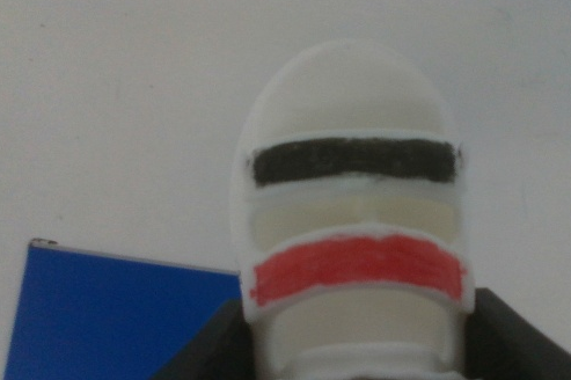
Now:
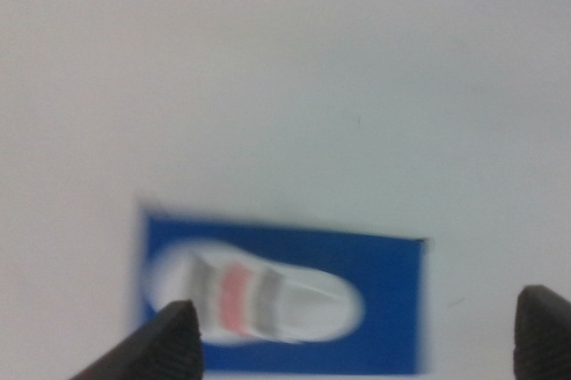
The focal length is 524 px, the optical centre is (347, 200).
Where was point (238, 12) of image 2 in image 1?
out of view
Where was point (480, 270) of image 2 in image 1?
hidden
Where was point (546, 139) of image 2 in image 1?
out of view
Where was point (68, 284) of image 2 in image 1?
out of view
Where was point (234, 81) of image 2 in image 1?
[178, 58]
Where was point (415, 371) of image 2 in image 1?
out of view
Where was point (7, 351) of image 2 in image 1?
out of view
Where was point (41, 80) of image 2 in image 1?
out of view
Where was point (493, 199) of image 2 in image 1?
[551, 236]
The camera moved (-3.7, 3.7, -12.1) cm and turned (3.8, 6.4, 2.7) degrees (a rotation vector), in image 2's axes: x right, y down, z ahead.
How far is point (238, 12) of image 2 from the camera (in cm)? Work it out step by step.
Match in image 1: out of view, so can't triangulate
Estimated depth ≈ 38.7 cm
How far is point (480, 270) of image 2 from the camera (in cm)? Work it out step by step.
Match in image 1: hidden, so can't triangulate
Estimated depth ≈ 41.4 cm
